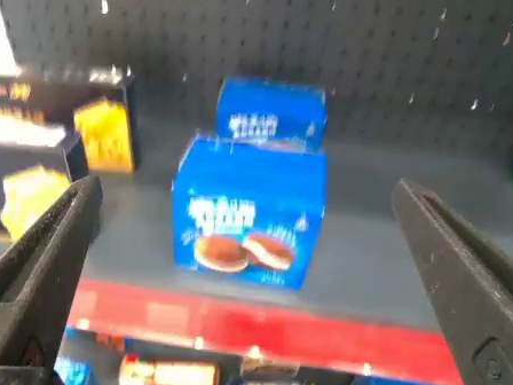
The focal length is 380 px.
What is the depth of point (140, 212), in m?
0.375
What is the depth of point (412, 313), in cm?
30.2
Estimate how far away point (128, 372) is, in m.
0.568
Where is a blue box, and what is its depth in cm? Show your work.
Position in the image: (249, 189)
Edge pixels: (173, 203), (321, 222)
Span in pixels = √((321 − 173)² + (222 − 203)²) = 149 px
True span ≈ 10.8 cm
Distance from the camera = focal length × true span ÷ span in pixels = 380 × 10.8 ÷ 149 = 27.5 cm
